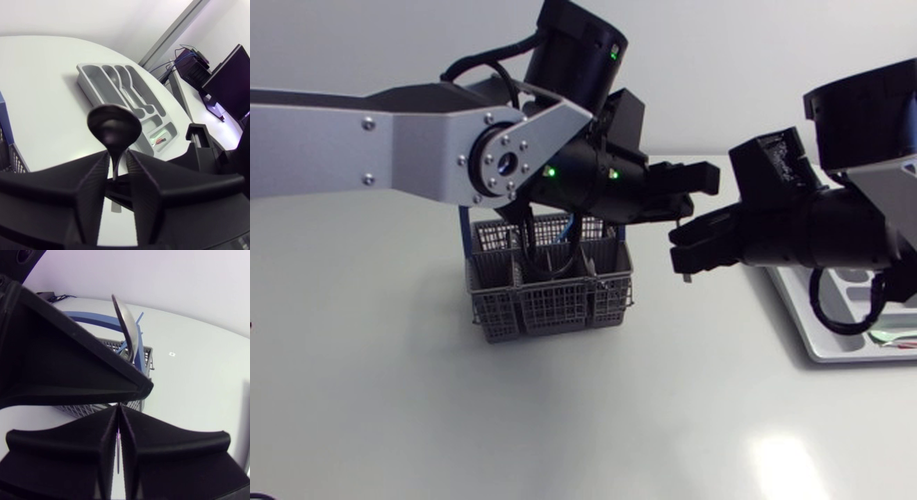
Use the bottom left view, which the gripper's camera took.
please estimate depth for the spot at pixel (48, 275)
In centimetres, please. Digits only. 85.3
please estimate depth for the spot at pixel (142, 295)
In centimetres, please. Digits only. 66.1
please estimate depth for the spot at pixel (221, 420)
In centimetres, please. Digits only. 30.1
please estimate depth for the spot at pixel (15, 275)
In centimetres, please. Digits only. 7.6
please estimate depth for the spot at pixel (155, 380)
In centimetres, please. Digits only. 39.4
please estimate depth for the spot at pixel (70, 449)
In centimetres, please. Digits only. 3.8
